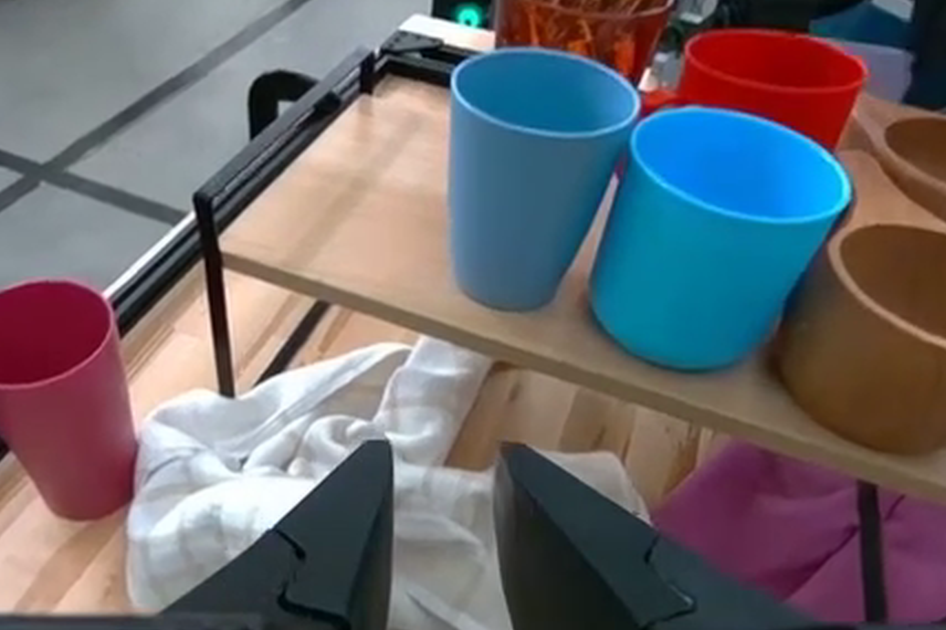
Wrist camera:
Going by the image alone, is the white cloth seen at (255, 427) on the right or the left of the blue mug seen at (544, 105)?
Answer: Left.
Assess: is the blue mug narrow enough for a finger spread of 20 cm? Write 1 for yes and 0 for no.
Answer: 1
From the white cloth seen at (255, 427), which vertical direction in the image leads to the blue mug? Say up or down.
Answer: Up.
